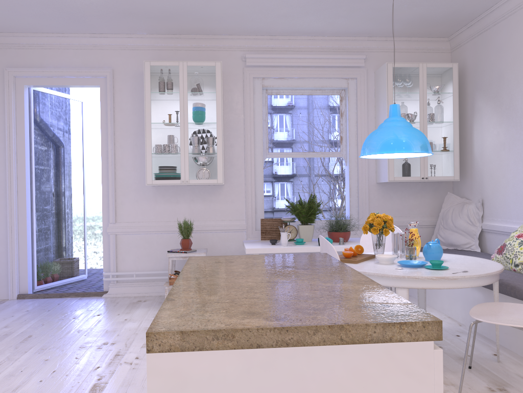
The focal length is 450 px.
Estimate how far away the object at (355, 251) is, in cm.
339.9
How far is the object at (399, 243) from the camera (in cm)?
344.6
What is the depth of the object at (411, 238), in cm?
322.8
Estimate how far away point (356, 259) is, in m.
3.364
